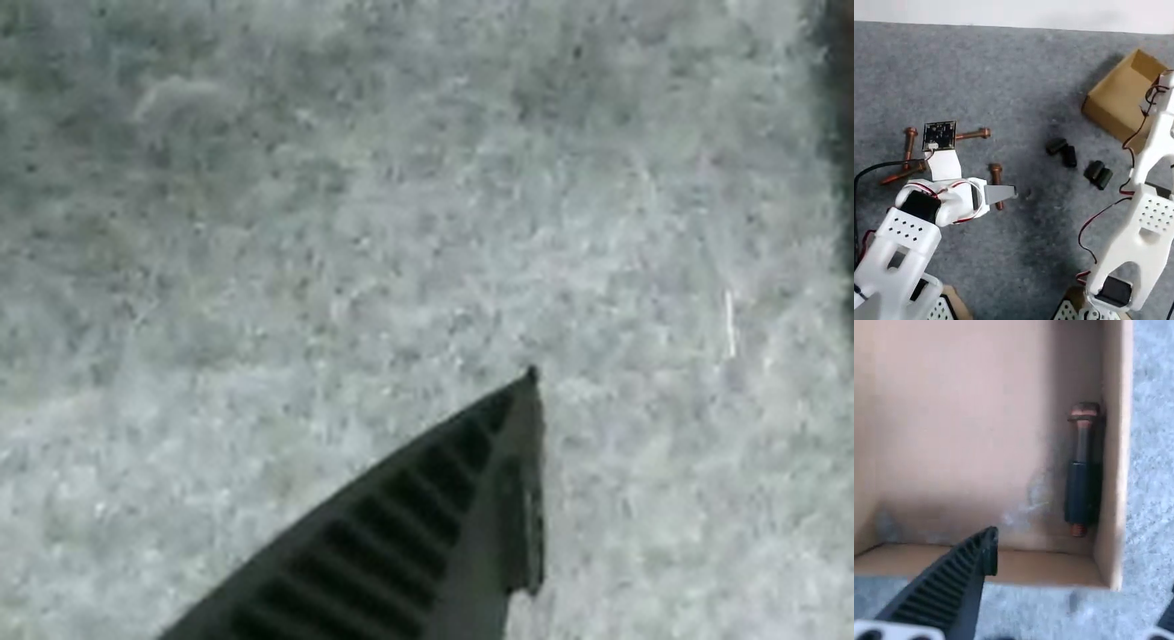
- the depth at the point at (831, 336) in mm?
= 176
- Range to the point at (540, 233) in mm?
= 174
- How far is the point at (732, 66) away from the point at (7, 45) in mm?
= 92
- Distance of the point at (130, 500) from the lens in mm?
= 177
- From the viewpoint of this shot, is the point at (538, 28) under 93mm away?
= Nope
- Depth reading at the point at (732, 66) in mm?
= 171
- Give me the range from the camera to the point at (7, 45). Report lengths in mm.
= 170
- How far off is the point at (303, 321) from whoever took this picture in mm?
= 175
